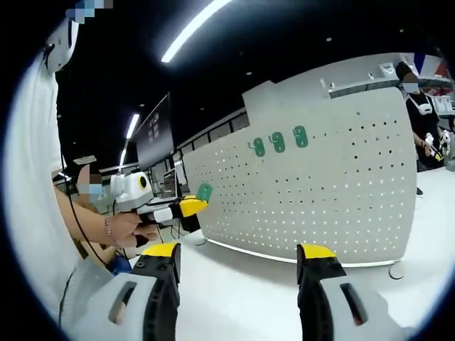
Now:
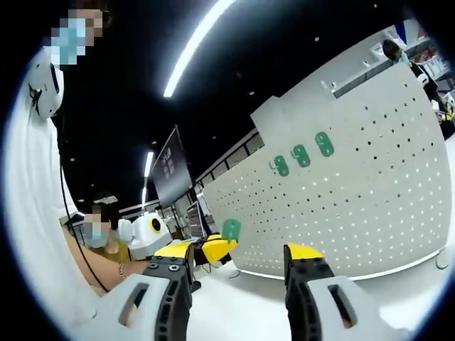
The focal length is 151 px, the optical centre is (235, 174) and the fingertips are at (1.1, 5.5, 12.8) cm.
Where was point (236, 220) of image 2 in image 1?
[210, 185]
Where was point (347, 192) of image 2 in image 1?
[313, 183]
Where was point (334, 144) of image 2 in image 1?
[309, 139]
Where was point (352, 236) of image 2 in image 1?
[311, 222]
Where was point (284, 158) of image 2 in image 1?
[263, 141]
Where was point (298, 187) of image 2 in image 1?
[270, 168]
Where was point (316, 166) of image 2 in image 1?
[289, 154]
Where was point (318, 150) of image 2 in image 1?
[293, 140]
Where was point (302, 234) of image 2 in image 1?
[267, 212]
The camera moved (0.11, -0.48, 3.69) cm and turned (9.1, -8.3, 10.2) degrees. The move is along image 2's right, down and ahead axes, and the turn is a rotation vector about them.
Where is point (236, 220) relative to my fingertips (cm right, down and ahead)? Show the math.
Match in image 1: (210, 185)
Lens distortion: small
With the camera's turn undone = (210, 185) rotated by (-9.1, 8.3, -10.2) degrees = (236, 212)
Parallax in y = 212 - 220 = -8 px, too small to triangulate
Estimated depth ≈ 20.6 cm
Right of the camera ≈ 0.1 cm
Down from the camera ≈ 6.5 cm
Offset = (right, down, depth) - fingertips = (0.1, 6.5, 20.6) - (1.1, 5.5, 12.8) = (-1.0, 1.0, 7.8) cm
If I closed now, would that point be between the fingertips? no
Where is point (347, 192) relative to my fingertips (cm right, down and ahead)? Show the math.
Match in image 1: (313, 183)
Lens distortion: too large to triangulate
Estimated depth ≈ 21.2 cm
Right of the camera ≈ 19.7 cm
Down from the camera ≈ 3.3 cm
Offset = (right, down, depth) - fingertips = (19.7, 3.3, 21.2) - (1.1, 5.5, 12.8) = (18.6, -2.2, 8.4) cm
If I closed now, would that point be between the fingertips? no
